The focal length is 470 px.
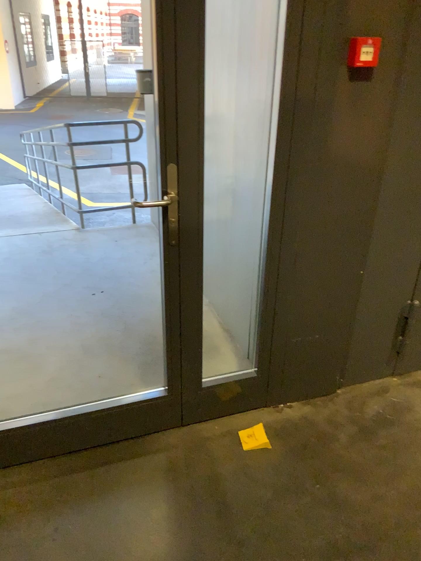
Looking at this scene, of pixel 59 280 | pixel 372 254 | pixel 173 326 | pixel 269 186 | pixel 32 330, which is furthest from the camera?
pixel 59 280

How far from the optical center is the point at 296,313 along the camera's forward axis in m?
1.98

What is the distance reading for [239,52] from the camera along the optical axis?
2004mm

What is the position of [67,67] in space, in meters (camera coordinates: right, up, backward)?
(-1.02, 1.49, -3.36)

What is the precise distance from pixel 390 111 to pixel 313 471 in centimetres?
141

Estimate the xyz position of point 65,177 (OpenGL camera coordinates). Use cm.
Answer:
(-108, 73, -351)

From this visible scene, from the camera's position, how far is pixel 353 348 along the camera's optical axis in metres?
2.24

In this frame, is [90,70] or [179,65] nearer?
[179,65]

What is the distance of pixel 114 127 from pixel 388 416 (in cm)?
283

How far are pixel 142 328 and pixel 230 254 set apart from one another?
0.72 meters

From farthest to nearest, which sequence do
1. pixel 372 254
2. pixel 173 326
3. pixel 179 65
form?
pixel 372 254
pixel 173 326
pixel 179 65

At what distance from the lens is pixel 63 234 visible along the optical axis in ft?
12.7

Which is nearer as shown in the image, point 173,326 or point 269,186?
point 269,186

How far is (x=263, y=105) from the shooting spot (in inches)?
71.7

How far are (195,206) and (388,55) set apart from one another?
84 cm

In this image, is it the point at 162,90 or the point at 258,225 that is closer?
the point at 162,90

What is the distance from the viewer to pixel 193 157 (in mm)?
1526

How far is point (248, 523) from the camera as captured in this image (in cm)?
165

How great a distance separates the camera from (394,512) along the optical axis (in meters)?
1.70

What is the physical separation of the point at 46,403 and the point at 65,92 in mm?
2270

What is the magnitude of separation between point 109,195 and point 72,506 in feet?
8.58

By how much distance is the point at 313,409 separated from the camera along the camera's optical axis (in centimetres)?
216

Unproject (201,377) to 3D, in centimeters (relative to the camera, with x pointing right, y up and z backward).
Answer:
(-3, -45, -203)
